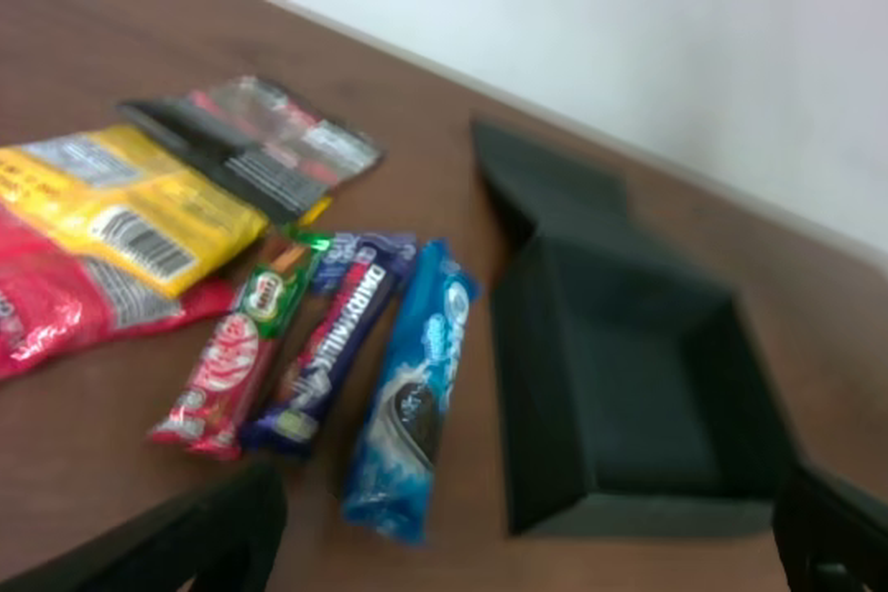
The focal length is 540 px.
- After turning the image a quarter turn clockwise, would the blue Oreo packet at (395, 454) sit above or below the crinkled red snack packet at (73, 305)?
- below
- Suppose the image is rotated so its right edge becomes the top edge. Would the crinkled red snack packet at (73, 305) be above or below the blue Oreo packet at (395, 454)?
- below
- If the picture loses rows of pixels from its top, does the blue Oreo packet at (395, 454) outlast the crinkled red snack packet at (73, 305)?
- yes
